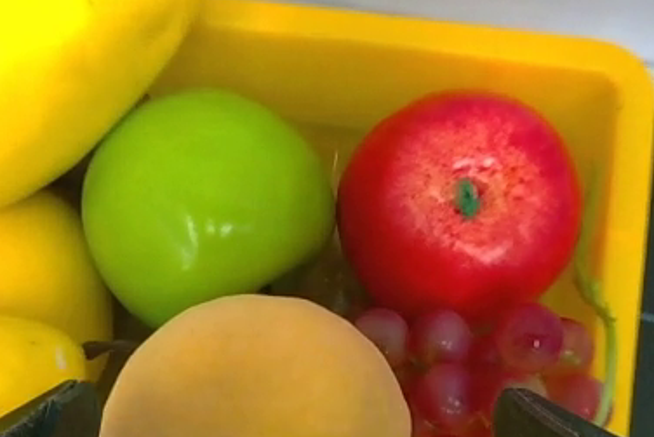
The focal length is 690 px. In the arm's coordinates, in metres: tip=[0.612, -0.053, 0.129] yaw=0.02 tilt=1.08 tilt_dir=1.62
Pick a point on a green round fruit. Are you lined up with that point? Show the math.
Green round fruit: at (207, 199)
Going straight down, the gripper lands at: (296, 402)
Gap right in the image ~ -0.027 m
Gap up in the image ~ 0.061 m
Image right, in the arm's axes = (cos(yaw), sin(yaw)) = (cos(0.02), sin(0.02)) = (1.000, 0.020)
Image up, in the arm's axes = (-sin(yaw), cos(yaw)) = (-0.020, 1.000)
Move = gap right * image right + gap up * image up = -0.027 * (1.000, 0.020) + 0.061 * (-0.020, 1.000) = (-0.028, 0.060) m
New position = tip + move = (0.612, -0.053) + (-0.028, 0.060) = (0.584, 0.007) m
Length of the move = sqrt((-0.028)**2 + 0.060**2) = 0.066 m
Lined up (within 0.02 m)? 0.066 >= 0.02, so no
